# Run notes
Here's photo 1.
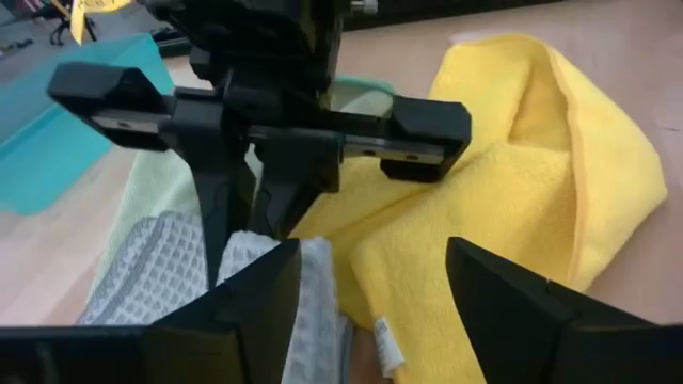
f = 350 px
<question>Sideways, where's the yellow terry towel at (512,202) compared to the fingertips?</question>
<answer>7.0cm right</answer>
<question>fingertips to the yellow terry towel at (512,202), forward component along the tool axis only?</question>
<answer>5.6cm</answer>
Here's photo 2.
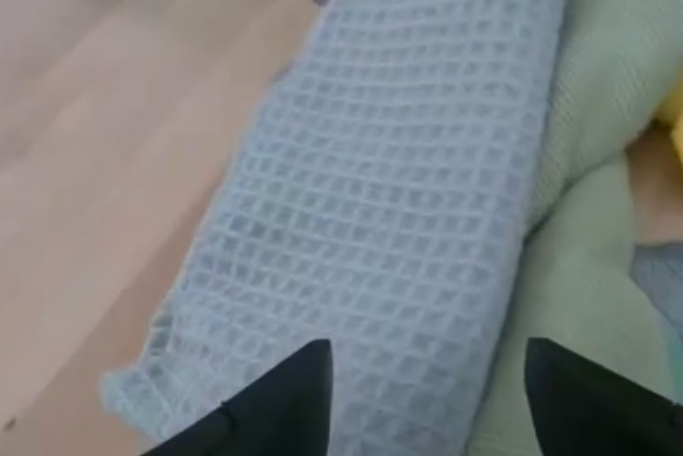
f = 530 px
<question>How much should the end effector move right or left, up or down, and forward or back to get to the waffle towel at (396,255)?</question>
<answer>0.7cm left; 1.0cm up; 4.5cm forward</answer>
